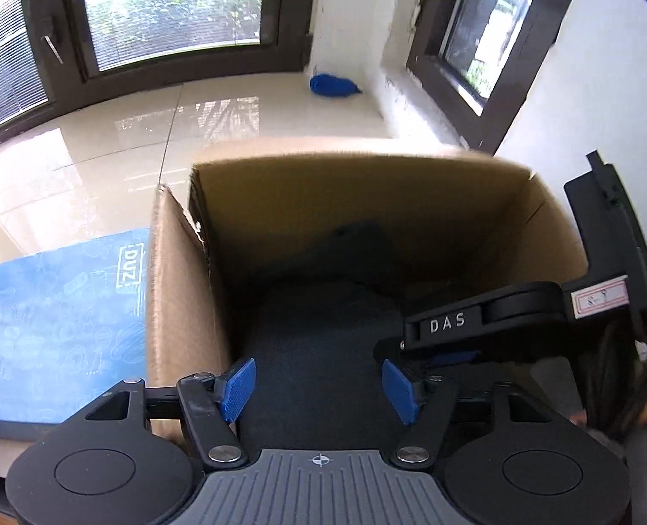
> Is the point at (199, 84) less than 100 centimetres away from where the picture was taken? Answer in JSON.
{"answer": true}
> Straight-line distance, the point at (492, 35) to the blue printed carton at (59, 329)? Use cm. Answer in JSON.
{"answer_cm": 71.2}
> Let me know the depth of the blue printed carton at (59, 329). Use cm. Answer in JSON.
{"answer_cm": 24.8}
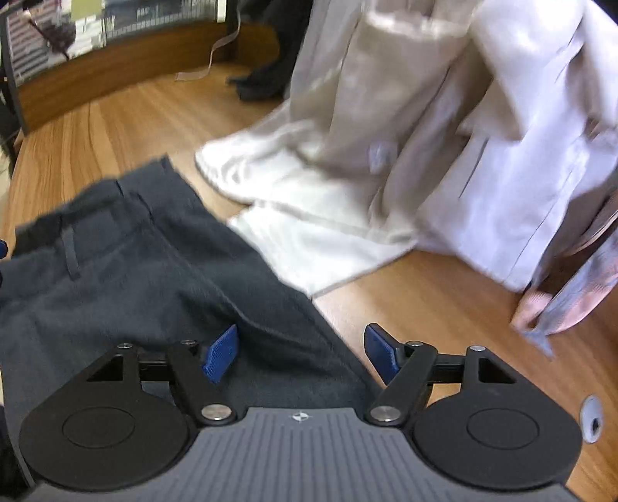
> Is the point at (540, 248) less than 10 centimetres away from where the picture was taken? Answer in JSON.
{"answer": false}
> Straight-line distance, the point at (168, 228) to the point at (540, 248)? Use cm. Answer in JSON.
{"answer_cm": 35.8}
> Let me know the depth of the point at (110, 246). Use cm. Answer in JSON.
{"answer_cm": 20.8}
